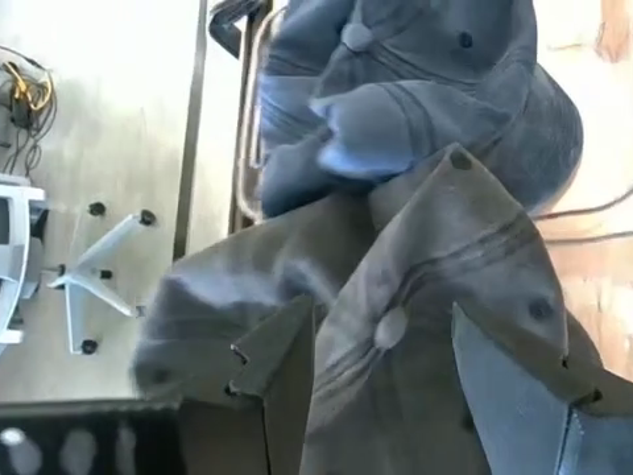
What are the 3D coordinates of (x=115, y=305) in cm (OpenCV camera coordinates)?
(-79.7, 27.2, 176.2)

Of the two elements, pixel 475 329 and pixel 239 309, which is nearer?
pixel 475 329

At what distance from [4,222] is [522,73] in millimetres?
1664

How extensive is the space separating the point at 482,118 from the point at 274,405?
0.603 feet

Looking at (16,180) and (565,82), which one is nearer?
(565,82)

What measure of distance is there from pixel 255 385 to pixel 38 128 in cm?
297.0

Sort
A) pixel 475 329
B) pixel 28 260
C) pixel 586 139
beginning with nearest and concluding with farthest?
pixel 475 329
pixel 586 139
pixel 28 260

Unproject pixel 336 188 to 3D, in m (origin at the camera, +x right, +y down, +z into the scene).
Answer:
(0.011, -0.025, 0.219)

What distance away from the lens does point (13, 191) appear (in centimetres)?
148.1

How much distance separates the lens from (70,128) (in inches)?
91.80

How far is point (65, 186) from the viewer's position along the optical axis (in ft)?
7.426

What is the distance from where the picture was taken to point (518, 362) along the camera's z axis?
70mm

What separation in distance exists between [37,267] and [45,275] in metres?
0.304

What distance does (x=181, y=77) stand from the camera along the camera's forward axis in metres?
1.889

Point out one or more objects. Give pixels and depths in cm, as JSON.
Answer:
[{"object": "dark grey hat", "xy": [433, 244], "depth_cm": 18.0}]

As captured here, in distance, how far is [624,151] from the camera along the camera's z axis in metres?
0.277

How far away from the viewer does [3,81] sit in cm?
266.4

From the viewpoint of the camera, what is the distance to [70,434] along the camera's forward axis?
0.038 meters
